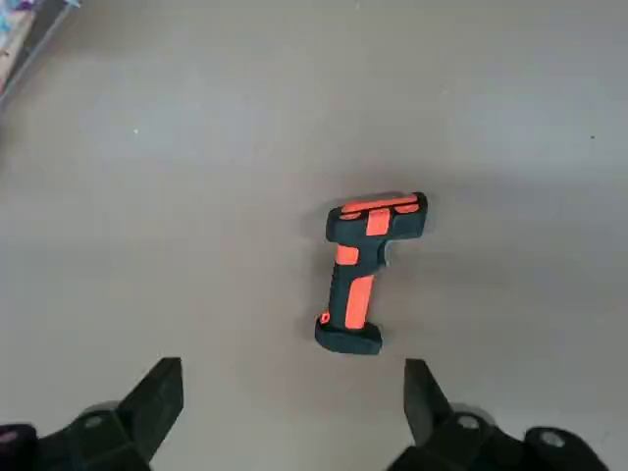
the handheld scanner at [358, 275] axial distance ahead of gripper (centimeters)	25.7
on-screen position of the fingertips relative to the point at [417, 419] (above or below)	above
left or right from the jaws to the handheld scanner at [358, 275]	right
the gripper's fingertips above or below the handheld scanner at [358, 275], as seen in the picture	below
